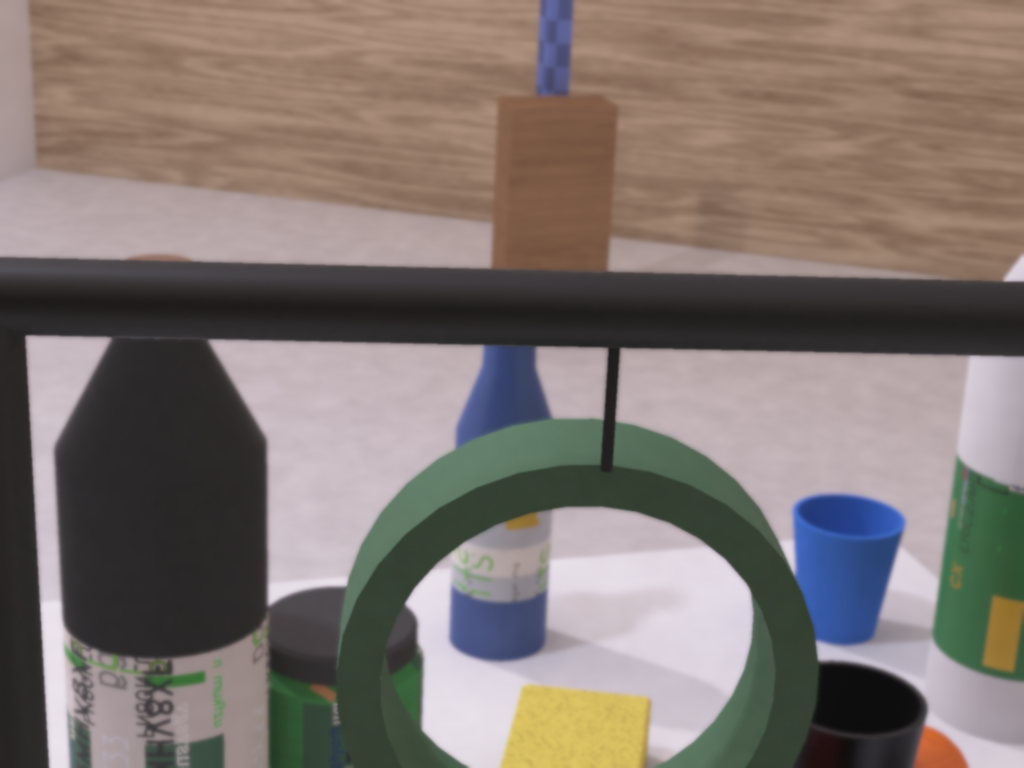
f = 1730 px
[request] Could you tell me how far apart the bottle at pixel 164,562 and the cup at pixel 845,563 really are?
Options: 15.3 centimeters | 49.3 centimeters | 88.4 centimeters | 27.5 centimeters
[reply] 49.3 centimeters
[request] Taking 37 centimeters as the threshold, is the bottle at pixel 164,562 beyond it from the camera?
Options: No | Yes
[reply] Yes
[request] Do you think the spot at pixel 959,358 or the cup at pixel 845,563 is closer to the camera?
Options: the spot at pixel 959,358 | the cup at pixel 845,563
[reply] the cup at pixel 845,563
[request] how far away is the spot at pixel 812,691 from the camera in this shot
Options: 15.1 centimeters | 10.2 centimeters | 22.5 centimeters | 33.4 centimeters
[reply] 33.4 centimeters
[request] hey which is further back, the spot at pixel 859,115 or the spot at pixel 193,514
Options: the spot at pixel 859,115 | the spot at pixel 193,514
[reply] the spot at pixel 859,115
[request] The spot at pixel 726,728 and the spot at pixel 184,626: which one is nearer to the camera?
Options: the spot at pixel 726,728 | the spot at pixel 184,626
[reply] the spot at pixel 726,728
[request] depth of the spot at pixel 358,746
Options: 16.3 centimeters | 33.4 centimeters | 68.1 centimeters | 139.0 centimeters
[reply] 33.4 centimeters
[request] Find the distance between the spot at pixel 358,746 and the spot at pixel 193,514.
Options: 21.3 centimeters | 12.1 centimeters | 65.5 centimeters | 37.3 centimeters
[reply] 37.3 centimeters
